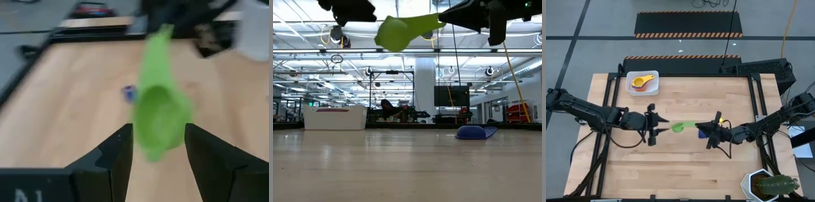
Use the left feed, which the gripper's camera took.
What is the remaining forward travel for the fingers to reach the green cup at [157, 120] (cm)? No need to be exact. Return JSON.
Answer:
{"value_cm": 4}
